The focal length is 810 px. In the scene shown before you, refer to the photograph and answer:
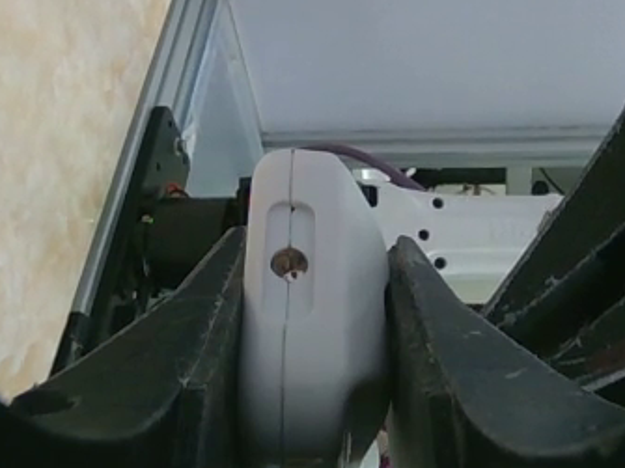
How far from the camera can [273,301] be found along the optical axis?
0.358 ft

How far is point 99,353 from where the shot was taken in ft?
0.301

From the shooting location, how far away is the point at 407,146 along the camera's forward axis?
2.949 feet

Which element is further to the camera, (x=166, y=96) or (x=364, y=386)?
(x=166, y=96)

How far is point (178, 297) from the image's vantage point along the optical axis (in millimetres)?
109

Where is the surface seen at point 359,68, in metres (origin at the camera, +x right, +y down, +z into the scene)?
(0.048, -0.171, 0.815)

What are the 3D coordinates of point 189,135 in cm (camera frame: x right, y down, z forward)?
(-9.6, -7.8, 62.8)

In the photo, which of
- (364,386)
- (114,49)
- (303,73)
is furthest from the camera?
(303,73)

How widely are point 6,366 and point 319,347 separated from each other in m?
0.317

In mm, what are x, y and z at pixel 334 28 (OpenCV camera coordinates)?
(22, -201, 772)

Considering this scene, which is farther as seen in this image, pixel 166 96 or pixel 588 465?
pixel 166 96

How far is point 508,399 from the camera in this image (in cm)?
7.6

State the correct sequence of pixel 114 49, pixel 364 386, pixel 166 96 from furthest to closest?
1. pixel 166 96
2. pixel 114 49
3. pixel 364 386

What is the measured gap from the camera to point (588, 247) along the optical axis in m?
0.171

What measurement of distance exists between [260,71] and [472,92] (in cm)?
22.3

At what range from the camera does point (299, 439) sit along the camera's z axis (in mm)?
106

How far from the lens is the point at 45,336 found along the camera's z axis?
1.390 ft

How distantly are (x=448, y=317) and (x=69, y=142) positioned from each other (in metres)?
0.378

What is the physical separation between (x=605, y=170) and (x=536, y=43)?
64.2 cm

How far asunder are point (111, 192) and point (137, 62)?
97 mm

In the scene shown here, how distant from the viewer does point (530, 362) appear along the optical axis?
0.295 ft
